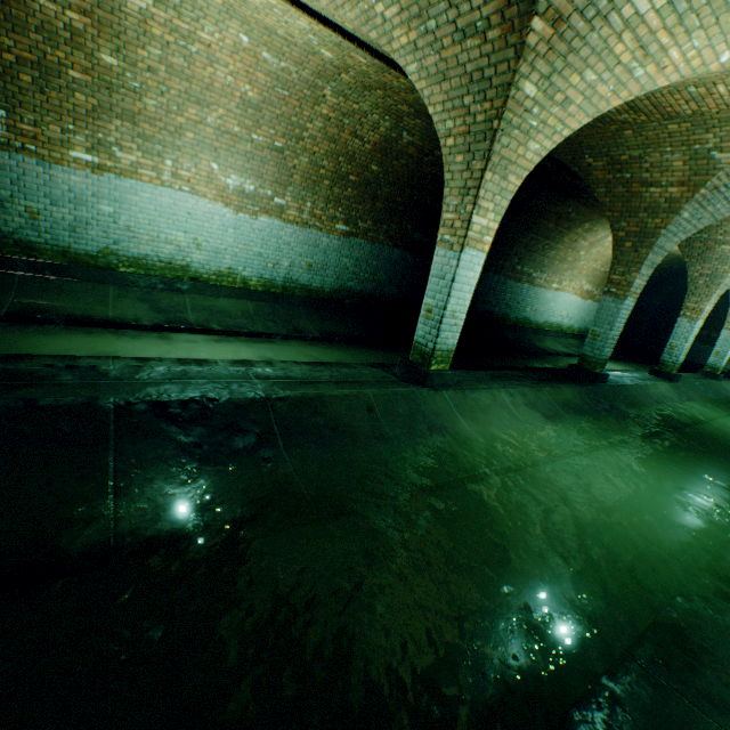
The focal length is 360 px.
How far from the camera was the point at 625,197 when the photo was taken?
22.8 ft

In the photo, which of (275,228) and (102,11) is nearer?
(102,11)

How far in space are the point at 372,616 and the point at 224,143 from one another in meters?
7.86

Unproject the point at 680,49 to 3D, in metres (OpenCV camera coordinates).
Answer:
(3.13, -3.13, 3.62)

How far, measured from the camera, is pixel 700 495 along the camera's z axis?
479cm

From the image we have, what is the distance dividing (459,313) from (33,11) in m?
7.00

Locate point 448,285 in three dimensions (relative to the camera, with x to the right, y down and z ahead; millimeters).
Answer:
(1082, -1023, 4711)

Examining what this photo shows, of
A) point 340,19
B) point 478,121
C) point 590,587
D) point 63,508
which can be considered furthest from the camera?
point 340,19

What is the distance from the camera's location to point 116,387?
311 cm

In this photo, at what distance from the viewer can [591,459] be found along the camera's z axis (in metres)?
5.14

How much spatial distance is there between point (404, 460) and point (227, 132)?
6814 millimetres

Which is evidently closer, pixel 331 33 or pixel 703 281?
pixel 331 33

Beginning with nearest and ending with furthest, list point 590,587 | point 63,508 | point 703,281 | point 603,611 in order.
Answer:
point 63,508 → point 603,611 → point 590,587 → point 703,281

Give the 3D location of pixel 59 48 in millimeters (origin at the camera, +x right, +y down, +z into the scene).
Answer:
(-4392, -4556, 5254)

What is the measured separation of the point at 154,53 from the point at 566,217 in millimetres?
11502

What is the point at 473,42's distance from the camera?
3.63 m

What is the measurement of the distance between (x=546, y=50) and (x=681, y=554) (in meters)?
4.89

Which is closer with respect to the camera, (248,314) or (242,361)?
(242,361)

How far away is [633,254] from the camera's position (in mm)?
7230

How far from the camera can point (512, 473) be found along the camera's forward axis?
422 cm

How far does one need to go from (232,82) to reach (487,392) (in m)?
6.68

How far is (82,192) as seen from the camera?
620cm

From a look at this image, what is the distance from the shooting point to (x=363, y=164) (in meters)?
8.23
